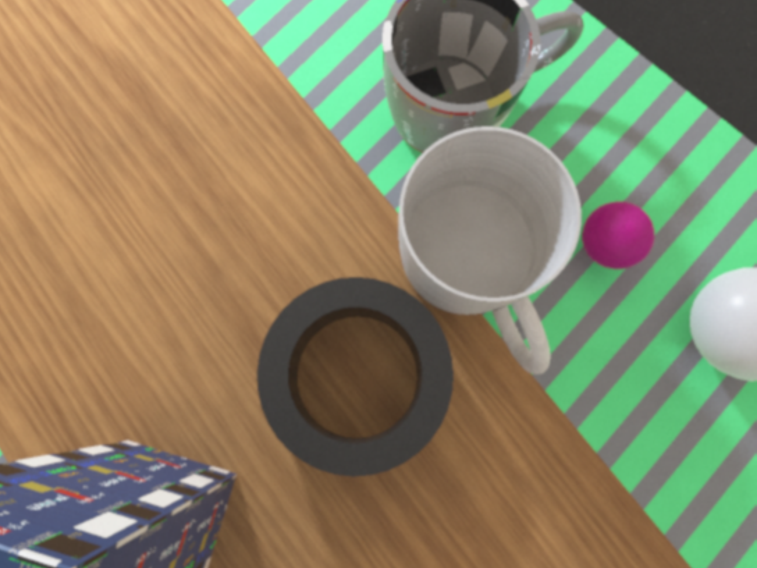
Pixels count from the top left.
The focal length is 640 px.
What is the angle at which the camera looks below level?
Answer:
approx. 80 degrees
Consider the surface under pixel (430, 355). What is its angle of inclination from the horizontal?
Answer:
approx. 0 degrees
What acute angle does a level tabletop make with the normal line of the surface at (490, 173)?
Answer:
approx. 4 degrees
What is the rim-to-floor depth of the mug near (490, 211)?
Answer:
approx. 8.1 centimetres
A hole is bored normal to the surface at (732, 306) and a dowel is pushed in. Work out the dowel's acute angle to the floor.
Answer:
approx. 41 degrees
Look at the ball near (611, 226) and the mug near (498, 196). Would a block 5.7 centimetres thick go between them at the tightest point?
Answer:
no
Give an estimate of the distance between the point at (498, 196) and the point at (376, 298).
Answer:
approx. 11.6 centimetres
